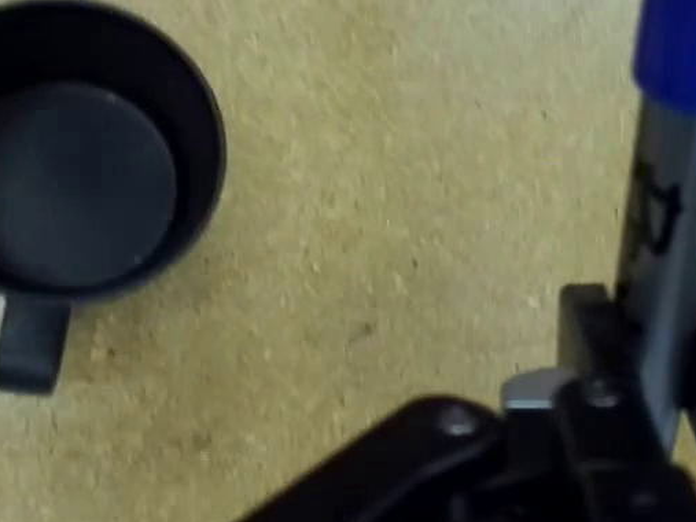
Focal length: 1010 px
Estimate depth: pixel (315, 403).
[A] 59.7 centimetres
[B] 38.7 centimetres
[B]
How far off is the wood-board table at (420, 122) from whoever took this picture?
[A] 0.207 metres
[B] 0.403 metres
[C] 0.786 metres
[B]
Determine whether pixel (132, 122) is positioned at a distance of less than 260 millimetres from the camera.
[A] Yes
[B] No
[B]
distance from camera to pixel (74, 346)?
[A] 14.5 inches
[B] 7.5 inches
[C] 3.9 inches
[A]
